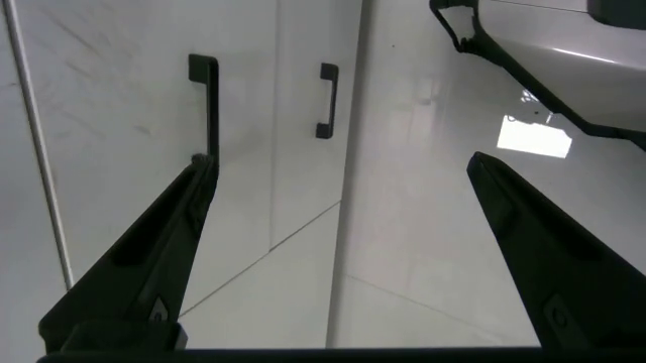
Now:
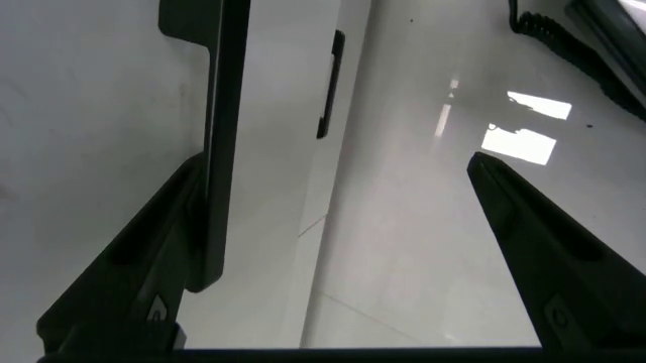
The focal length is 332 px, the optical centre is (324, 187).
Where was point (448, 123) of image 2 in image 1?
[431, 124]
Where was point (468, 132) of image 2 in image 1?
[447, 130]
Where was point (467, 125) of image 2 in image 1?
[446, 124]
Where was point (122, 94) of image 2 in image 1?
[221, 119]
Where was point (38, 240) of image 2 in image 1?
hidden
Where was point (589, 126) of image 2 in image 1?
[536, 116]
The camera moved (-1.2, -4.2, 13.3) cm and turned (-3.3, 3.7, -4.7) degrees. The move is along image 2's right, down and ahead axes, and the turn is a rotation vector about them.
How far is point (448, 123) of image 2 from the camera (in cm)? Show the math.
Same point in image 1: (431, 124)
Lens distortion: small
Without the rotation = (431, 124) rotated by (3.3, -3.7, 4.7) degrees = (414, 113)
Parallax in x = 414 - 448 = -34 px
Pixels from centre = 414 - 324 = 90 px
Depth = (focal length * move right - pixels from centre * move ahead) / parallax = (332 * (-1.2) - 90 * 13.3) / (-34) = (-398.4 - 1197) / (-34) = -1595.4 / (-34) = 46.9 cm
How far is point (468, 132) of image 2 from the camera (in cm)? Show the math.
Same point in image 1: (447, 130)
Lens distortion: small
Without the rotation = (447, 130) rotated by (3.3, -3.7, 4.7) degrees = (429, 121)
Parallax in x = 429 - 468 = -39 px
Pixels from centre = 429 - 324 = 105 px
Depth = (focal length * move right - pixels from centre * move ahead) / parallax = (332 * (-1.2) - 105 * 13.3) / (-39) = (-398.4 - 1396.5) / (-39) = -1794.9 / (-39) = 46.0 cm
